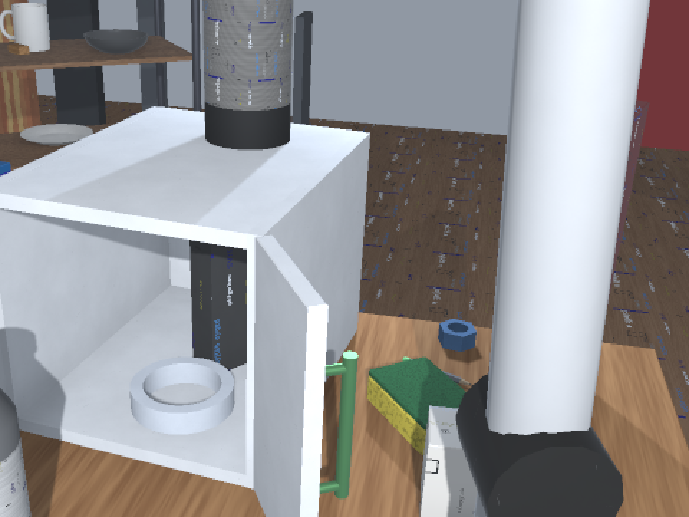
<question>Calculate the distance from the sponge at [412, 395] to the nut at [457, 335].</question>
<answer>Measured in 3D, the distance from the sponge at [412, 395] to the nut at [457, 335] is 167 millimetres.</answer>
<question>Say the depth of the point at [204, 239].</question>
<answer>The point at [204, 239] appears at a camera distance of 649 millimetres.</answer>
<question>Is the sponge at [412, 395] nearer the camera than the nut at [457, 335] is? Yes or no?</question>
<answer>yes</answer>
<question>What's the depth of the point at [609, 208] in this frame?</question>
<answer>The range from the camera to the point at [609, 208] is 450 millimetres.</answer>
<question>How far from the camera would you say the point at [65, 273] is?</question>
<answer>The depth at the point at [65, 273] is 825 millimetres.</answer>
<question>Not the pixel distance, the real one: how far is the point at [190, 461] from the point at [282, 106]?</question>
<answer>Taking depth into account, the point at [190, 461] and the point at [282, 106] are 353 millimetres apart.</answer>
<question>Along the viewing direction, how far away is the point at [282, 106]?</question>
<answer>The point at [282, 106] appears at a camera distance of 836 millimetres.</answer>
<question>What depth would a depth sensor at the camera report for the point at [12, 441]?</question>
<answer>In camera coordinates, the point at [12, 441] has a depth of 557 millimetres.</answer>
